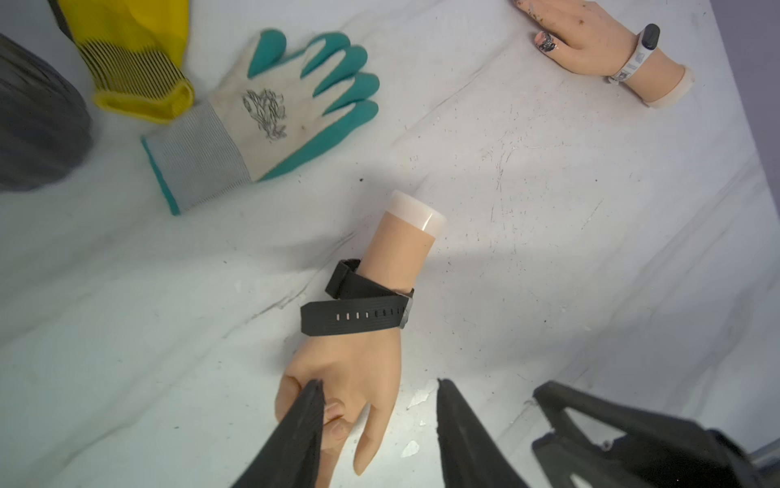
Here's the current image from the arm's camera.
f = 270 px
Does the yellow glove near [128, 36] appear to the left or to the right of the watch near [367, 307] in the frame? left
In this photo, which way must the teal glove near [285, 107] travel vertically to reach the watch: up or down? down
The yellow glove near [128, 36] is where the teal glove near [285, 107] has to end up. Which way does it move, left or right? left
Judging by the image, which way, down or up, should the watch go to reach the yellow glove near [128, 36]? up
